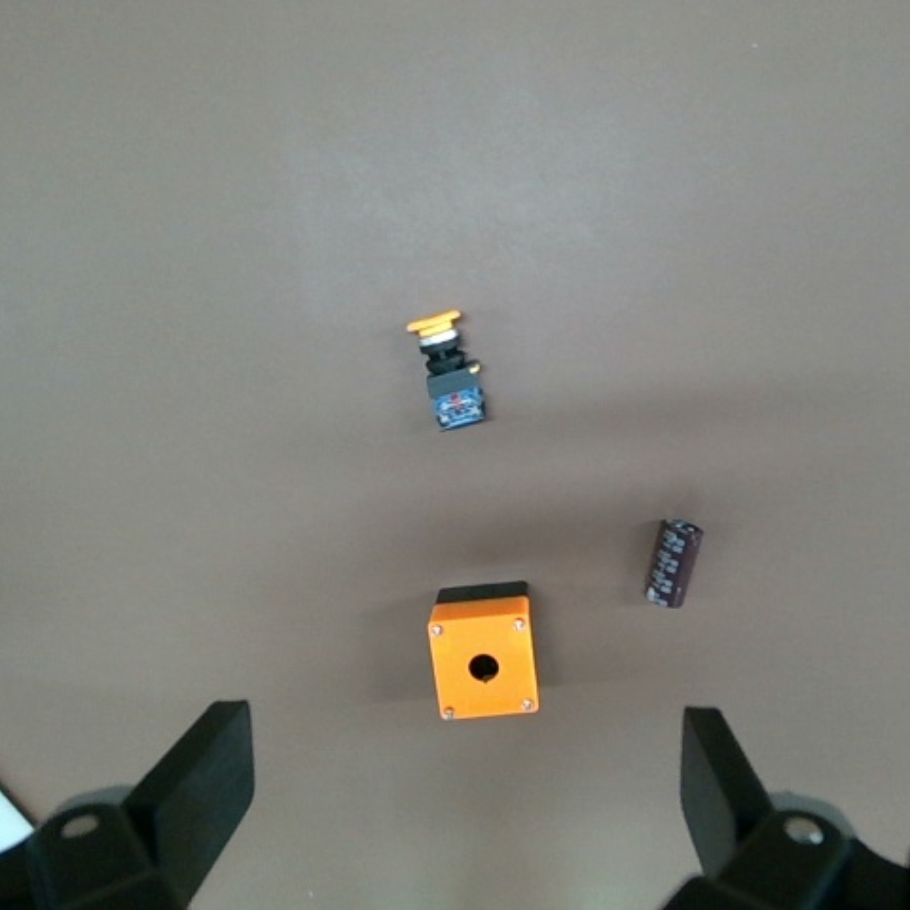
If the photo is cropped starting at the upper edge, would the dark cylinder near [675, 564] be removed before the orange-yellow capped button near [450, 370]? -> No.
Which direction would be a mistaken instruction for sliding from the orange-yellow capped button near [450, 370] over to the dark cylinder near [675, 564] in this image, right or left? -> Left.
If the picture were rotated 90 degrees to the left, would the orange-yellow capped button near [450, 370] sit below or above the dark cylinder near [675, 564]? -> Below.
